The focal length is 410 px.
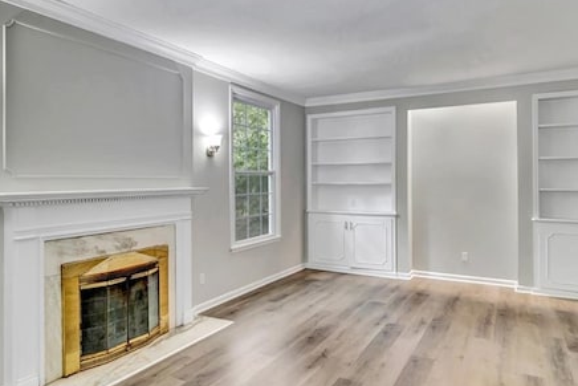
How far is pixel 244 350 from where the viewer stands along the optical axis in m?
3.36

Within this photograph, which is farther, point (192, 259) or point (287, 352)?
point (192, 259)

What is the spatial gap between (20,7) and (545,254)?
552cm

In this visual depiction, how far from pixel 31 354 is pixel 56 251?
67 centimetres

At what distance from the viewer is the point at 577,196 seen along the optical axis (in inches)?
192

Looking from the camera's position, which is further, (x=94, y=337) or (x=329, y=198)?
(x=329, y=198)

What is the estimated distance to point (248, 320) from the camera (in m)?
4.06

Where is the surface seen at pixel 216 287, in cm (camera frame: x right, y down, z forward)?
(-79, 102, 451)

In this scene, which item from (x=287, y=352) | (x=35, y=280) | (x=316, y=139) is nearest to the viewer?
(x=35, y=280)

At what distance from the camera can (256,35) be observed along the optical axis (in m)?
3.44

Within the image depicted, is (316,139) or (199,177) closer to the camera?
(199,177)

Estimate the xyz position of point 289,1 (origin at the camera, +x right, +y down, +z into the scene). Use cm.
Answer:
(0, -130, 279)

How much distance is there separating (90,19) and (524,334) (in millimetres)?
4419

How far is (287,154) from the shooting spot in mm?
5823

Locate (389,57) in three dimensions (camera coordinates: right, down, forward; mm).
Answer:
(993, -1346, 4113)

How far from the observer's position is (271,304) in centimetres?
458

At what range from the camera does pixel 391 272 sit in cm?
574

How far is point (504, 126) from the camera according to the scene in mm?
5322

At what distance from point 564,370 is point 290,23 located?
325 cm

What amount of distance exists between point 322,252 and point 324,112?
210 cm

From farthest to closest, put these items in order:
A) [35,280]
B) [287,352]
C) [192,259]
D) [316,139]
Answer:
[316,139], [192,259], [287,352], [35,280]

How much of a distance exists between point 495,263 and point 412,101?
2.37 metres

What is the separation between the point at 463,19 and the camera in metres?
3.12
